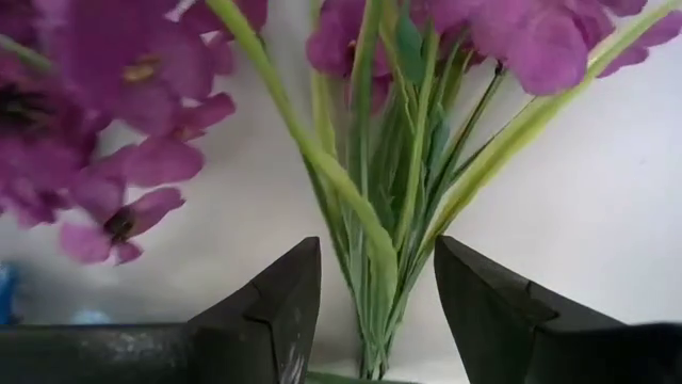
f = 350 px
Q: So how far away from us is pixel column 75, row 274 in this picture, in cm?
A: 13.5 cm
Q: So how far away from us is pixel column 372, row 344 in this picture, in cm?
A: 14.2 cm
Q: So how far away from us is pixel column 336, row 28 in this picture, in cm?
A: 9.7 cm
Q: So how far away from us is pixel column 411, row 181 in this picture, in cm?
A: 11.4 cm
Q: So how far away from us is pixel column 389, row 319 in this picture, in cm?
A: 13.5 cm
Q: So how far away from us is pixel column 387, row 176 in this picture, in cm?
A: 11.4 cm
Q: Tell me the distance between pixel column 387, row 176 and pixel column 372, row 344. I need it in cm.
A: 7.3 cm
